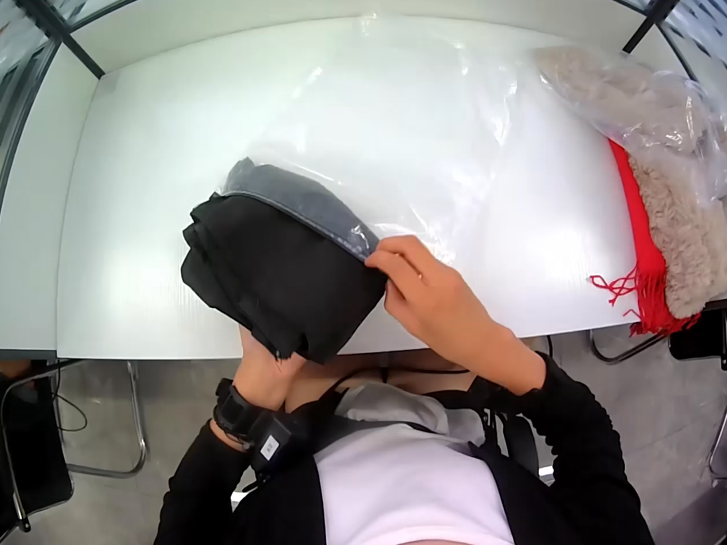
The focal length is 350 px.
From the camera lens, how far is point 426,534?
17.0 cm

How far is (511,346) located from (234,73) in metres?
0.485

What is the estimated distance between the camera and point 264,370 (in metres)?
0.300

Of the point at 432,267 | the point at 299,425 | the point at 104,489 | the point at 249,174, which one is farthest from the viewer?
the point at 104,489

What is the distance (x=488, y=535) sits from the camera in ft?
0.534

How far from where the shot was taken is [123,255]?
0.371 m

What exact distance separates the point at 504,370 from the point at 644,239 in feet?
1.005

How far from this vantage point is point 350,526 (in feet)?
0.596

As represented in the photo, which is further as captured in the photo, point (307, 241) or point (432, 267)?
point (307, 241)

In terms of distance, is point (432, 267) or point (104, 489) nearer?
point (432, 267)

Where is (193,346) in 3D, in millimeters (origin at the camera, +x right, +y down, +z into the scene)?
(-187, 80, 350)

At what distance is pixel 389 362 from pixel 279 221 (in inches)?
15.80

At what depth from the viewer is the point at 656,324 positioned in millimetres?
360

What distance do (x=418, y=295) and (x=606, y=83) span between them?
0.447m

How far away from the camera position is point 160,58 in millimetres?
433

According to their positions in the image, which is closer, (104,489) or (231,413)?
(231,413)

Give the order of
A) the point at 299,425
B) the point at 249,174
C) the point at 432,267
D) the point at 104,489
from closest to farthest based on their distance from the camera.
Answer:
the point at 432,267
the point at 299,425
the point at 249,174
the point at 104,489

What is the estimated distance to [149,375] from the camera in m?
0.967

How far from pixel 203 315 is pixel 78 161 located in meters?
0.353

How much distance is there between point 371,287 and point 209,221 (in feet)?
0.513

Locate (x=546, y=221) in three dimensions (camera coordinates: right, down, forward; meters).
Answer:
(0.221, -0.064, 0.381)

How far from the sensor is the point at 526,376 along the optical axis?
0.281 metres

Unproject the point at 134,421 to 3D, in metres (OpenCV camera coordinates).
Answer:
(-0.765, 0.493, 0.925)
